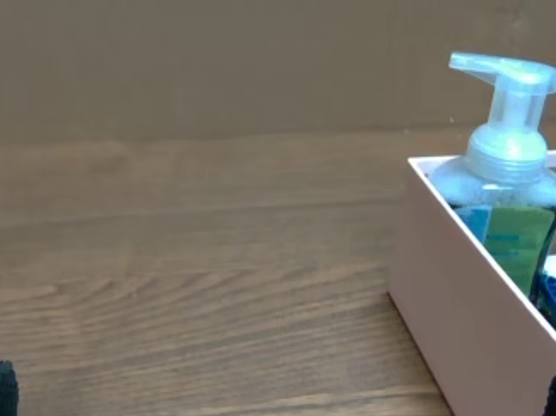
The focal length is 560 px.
Say whether the bottle is left of the gripper. Reply YES or NO.
NO

How far forward along the gripper's pointing direction does the bottle sit relative to the gripper's fingertips? (in centimeters)
20.4

